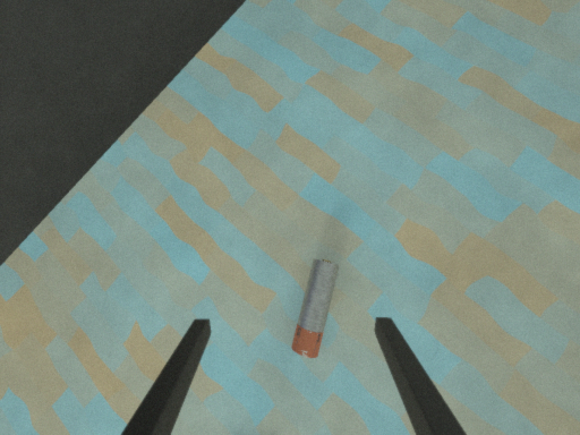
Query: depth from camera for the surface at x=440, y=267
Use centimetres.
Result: Approximately 19.9 cm.
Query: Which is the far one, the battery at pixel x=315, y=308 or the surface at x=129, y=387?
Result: The surface at x=129, y=387 is the farther one.
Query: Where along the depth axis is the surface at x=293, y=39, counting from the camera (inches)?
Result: Its depth is about 10.1 in.
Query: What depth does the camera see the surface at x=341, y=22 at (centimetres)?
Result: About 25.1 cm.
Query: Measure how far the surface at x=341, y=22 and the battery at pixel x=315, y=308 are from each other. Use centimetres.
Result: Roughly 27.1 cm in a straight line.
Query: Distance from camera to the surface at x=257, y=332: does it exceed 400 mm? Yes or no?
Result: No.
